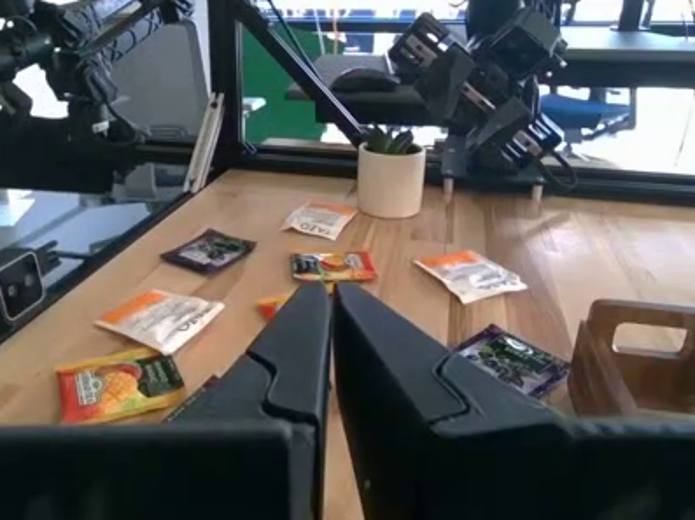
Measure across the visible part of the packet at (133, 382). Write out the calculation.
Real size: about 7.4 cm
Edges: (62, 399), (178, 372)
Size in the image = sqrt((178 - 62)^2 + (399 - 372)^2) = 119 px
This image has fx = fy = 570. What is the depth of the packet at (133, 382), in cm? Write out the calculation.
Depth = focal length * real size / size in the image = 570 * 7.4 / 119 = 35.4 cm
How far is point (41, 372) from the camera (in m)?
0.387
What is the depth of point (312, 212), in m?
0.654
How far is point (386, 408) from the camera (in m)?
0.072
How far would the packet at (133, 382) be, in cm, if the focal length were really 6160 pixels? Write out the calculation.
Depth = focal length * real size / size in the image = 6160 * 7.4 / 119 = 383.1 cm
